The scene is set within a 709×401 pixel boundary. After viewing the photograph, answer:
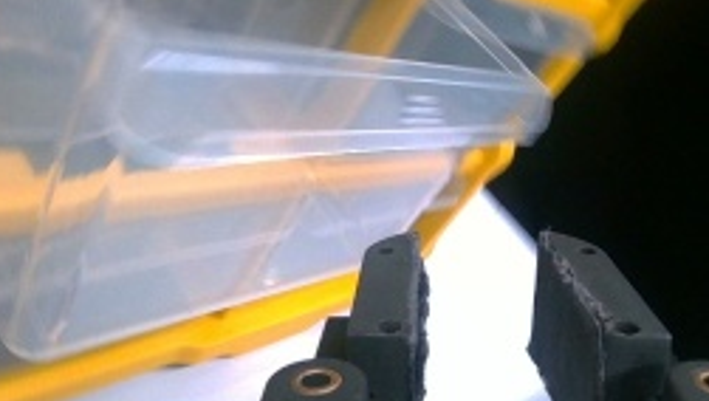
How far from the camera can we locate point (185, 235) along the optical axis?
0.210 m

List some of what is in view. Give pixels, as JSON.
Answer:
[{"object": "clear plastic drawer", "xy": [255, 145]}]

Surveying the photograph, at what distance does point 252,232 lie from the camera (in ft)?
0.759

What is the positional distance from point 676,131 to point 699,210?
131mm

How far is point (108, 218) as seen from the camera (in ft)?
0.600

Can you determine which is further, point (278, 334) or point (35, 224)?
point (278, 334)

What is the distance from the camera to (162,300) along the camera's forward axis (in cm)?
22.7

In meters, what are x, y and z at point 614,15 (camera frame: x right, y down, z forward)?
(0.115, -0.082, 0.266)

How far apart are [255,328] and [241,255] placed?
0.231 feet

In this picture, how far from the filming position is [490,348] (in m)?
0.398

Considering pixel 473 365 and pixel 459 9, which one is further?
pixel 473 365

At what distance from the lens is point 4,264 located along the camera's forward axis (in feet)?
0.555

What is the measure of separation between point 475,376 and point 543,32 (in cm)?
22.2

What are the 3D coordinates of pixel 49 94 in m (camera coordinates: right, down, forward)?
(-0.067, -0.023, 0.146)

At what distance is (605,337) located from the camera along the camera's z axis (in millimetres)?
72

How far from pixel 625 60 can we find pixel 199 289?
92.8cm

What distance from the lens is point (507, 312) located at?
436mm

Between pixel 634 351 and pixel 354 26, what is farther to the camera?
pixel 354 26
